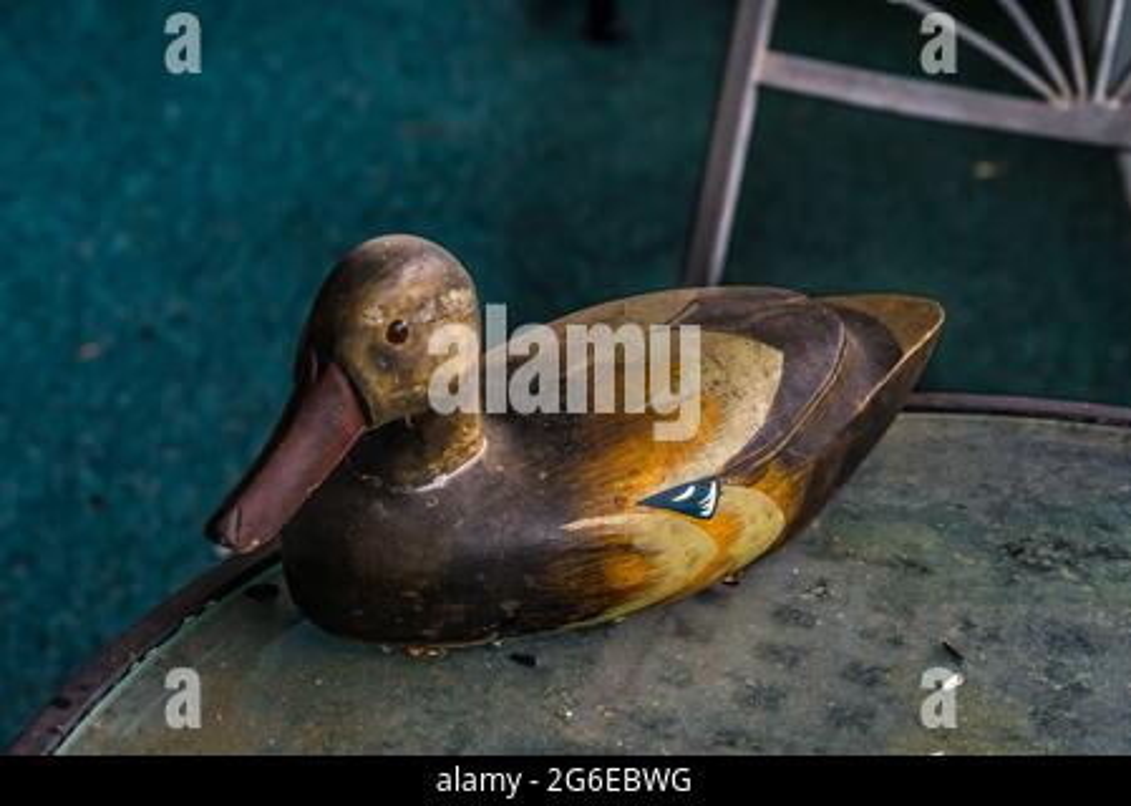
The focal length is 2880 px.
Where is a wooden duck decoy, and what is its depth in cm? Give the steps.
Location: (555, 474)
Opposite edges: (212, 520), (908, 394)
Size in the image = √((908 − 212)² + (520 − 394)²) = 707 px
True size ≈ 31.0 cm
Depth = focal length × true size / size in the image = 2880 × 31.0 / 707 = 126.3 cm
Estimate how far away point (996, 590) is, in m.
1.342
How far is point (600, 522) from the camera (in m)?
1.253
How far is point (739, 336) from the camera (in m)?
1.317
